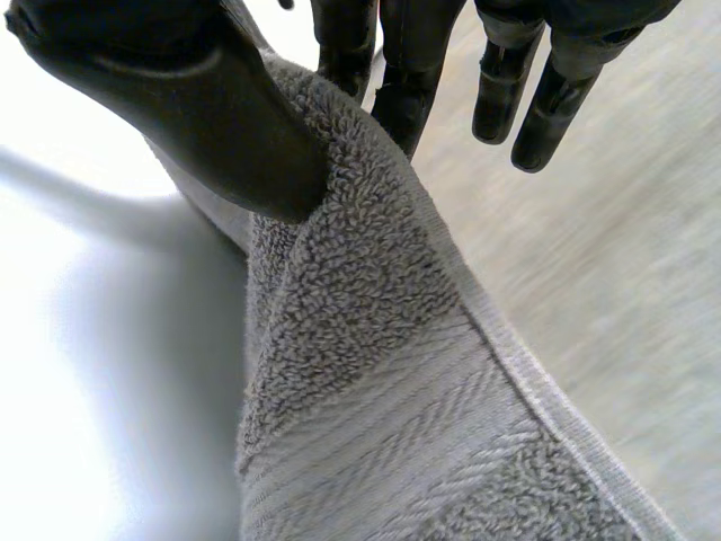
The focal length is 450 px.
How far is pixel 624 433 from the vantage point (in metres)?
0.516

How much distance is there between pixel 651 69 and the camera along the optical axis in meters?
0.599

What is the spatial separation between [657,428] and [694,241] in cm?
22.4

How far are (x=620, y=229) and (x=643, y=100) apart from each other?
0.184 m

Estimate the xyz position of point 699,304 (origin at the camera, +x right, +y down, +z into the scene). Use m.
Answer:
(0.394, 0.044, 0.506)

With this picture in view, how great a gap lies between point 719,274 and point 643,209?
0.113 meters

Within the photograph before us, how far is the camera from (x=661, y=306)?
1.728 ft

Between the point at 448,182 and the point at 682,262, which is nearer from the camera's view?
the point at 682,262

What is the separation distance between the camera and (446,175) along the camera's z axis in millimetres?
754

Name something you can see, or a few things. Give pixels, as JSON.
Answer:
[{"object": "towel", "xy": [372, 373]}]

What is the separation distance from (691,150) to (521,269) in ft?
0.826

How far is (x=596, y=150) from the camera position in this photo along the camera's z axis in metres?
0.618

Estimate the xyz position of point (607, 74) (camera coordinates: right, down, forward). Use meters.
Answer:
(0.361, -0.275, 0.631)

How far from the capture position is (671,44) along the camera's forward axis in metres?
0.592

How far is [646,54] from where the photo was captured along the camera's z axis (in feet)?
1.999

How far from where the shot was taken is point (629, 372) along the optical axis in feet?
1.735
